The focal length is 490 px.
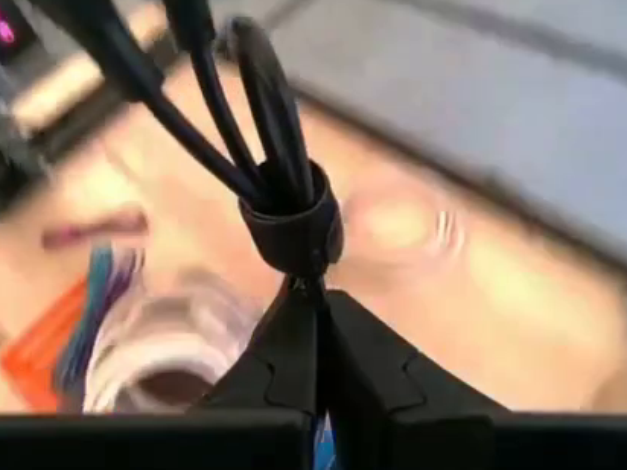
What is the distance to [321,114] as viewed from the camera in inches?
26.72

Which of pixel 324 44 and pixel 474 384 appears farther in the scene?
pixel 324 44

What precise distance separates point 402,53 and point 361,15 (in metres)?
0.320

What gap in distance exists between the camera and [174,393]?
1.565 feet

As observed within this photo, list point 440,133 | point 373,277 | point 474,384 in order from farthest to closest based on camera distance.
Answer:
point 440,133 → point 373,277 → point 474,384

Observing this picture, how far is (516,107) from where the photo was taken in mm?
1727

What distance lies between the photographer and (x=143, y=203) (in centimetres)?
64.8

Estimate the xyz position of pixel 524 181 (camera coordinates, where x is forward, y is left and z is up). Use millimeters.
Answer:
(1565, -640, 164)

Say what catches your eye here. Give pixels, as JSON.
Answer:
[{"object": "black cable", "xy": [277, 117]}]

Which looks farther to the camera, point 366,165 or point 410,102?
point 410,102

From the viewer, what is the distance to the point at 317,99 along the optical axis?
26.74 inches

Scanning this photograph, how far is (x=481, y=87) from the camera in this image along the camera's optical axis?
5.898ft

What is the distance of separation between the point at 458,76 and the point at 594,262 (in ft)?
4.860

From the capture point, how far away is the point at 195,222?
24.31 inches

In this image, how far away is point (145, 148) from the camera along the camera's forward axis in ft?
2.300

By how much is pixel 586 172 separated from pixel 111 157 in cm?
140.5

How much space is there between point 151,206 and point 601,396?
21.03 inches

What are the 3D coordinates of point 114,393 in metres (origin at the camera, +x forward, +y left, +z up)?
(0.388, 0.160, -0.127)
